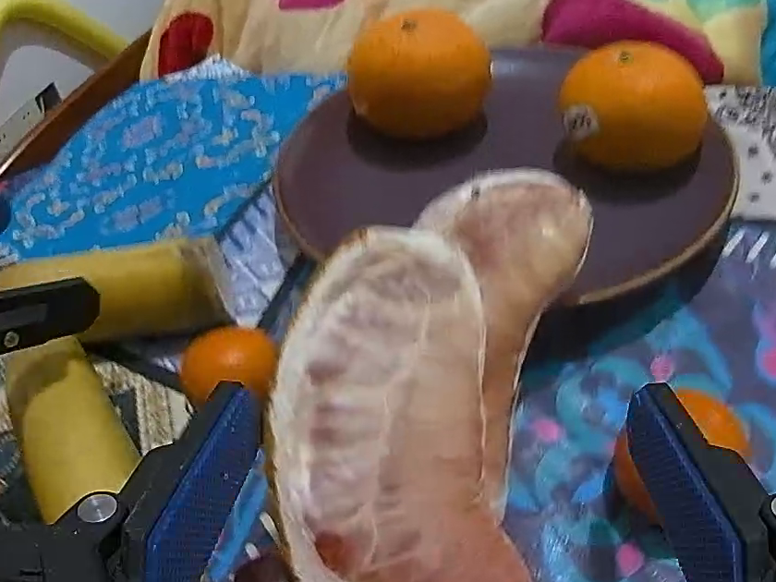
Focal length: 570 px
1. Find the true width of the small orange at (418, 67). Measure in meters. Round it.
~0.06m
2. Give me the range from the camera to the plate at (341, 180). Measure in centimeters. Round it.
~25cm
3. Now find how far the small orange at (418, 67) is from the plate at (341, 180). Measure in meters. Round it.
~0.06m
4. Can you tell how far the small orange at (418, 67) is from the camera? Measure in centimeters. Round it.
~23cm
